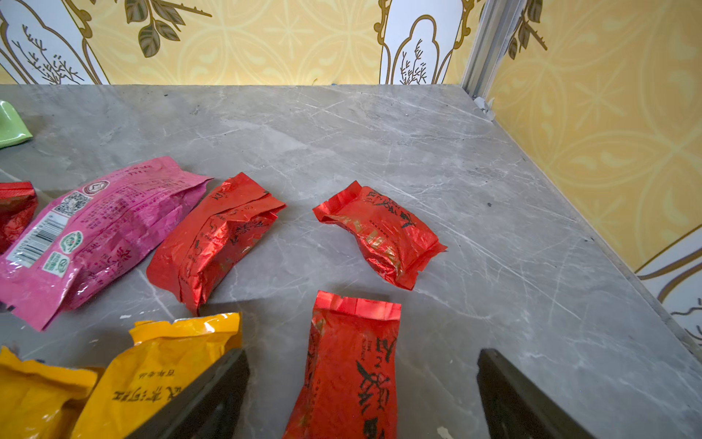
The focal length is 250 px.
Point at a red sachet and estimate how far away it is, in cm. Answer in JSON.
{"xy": [398, 244], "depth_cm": 17.7}
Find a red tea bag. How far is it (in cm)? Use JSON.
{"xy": [225, 226], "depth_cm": 16.3}
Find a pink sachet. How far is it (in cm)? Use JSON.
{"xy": [98, 229], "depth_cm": 15.9}
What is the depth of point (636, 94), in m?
0.24
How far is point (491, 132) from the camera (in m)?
0.35
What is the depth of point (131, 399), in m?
0.09
